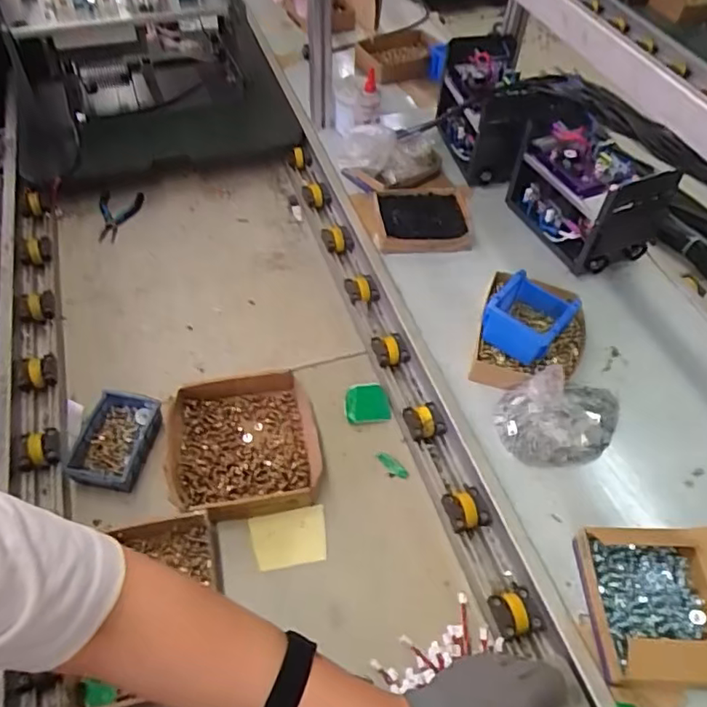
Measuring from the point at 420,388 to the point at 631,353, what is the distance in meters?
0.357

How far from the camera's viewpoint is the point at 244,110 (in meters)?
1.317

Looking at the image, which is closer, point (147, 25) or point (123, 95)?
point (147, 25)

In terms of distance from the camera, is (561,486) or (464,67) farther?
(464,67)

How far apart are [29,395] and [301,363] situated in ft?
1.413

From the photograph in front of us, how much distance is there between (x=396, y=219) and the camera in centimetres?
108.8

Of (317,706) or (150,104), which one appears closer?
(317,706)

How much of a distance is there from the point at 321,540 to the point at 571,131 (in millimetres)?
813

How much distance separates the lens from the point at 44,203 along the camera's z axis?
3.811ft

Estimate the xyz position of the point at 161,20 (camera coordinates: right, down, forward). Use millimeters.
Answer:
(-372, -647, 1130)

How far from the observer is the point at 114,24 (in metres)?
1.129

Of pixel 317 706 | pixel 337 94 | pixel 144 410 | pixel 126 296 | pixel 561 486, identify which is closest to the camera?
pixel 317 706

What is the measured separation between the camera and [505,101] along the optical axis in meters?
1.053

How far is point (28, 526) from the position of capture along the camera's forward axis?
34.1 cm

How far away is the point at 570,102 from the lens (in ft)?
3.344

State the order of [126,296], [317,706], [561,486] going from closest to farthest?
[317,706]
[561,486]
[126,296]

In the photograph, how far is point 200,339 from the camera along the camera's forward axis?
1.029 meters

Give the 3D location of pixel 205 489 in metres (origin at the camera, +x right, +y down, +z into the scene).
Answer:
(-0.211, 0.195, 0.830)

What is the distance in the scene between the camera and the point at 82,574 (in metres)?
0.352

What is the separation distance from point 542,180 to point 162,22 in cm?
79.1

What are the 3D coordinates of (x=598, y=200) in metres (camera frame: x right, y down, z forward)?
(0.416, -0.260, 0.986)

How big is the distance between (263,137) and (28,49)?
1.768 ft

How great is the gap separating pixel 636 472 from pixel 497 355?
0.254 meters
